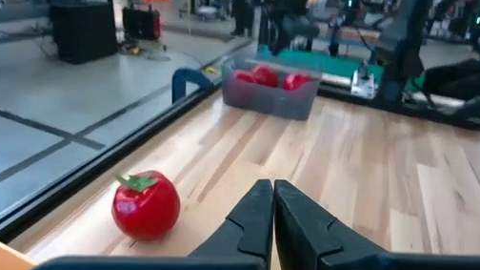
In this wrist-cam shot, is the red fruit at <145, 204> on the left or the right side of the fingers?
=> left
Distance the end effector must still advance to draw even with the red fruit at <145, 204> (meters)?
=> 0.155
